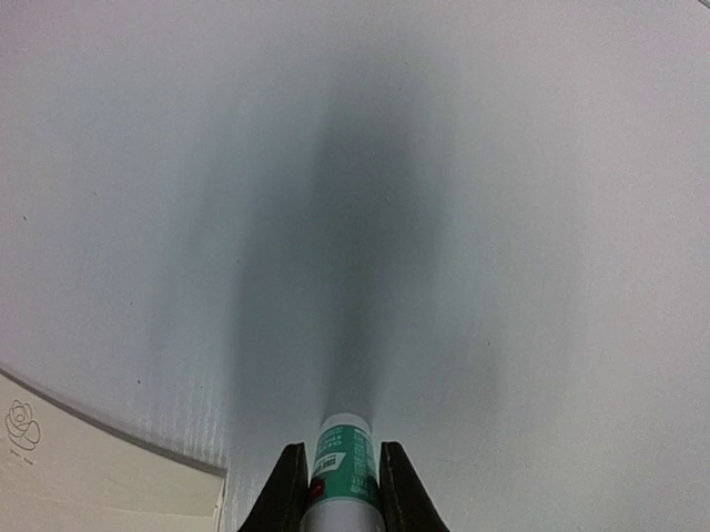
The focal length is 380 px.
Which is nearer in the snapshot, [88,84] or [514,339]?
[514,339]

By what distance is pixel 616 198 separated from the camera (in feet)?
0.49

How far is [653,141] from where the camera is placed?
15.3 centimetres

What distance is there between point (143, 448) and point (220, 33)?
7.82 inches

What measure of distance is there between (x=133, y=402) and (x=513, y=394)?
15.5 centimetres

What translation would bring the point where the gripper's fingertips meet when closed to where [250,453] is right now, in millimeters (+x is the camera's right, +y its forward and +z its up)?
(-37, 40, -21)

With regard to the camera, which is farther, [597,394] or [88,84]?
[88,84]

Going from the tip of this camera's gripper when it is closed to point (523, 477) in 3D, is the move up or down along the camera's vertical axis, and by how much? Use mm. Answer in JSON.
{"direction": "down", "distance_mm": 35}

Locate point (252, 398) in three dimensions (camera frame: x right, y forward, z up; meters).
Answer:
(-0.036, 0.136, -0.050)

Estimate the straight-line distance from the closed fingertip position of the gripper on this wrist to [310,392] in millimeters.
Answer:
46

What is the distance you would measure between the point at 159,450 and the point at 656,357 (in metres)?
0.23

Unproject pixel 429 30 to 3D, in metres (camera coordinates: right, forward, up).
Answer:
(0.041, 0.161, 0.117)

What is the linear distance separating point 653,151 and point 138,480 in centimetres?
29.9

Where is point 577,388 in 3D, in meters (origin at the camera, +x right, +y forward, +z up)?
(0.097, 0.136, -0.051)

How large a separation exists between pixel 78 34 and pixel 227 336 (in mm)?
214

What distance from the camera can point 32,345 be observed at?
13.9 centimetres

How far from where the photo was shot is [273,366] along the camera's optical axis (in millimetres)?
138

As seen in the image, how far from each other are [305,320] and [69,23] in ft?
0.82

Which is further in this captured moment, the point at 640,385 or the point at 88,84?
the point at 88,84

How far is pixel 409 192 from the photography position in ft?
0.49

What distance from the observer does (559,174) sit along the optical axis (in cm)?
15.0

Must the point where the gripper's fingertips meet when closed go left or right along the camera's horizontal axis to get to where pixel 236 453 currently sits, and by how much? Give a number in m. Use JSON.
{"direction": "left", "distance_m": 0.042}

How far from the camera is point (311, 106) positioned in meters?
0.15

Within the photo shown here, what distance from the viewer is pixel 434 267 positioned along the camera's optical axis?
0.14 metres

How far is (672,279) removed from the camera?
14.2 centimetres
